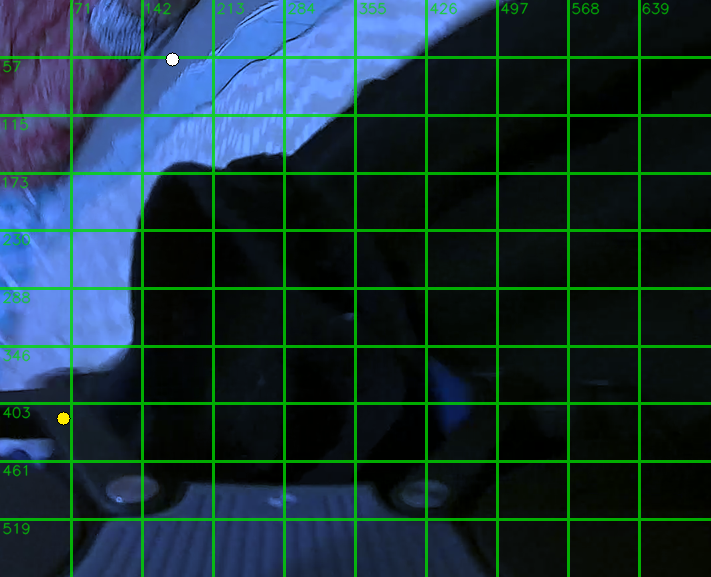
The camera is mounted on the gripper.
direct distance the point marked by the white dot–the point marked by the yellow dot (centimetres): 58
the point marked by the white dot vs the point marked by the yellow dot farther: point marked by the white dot
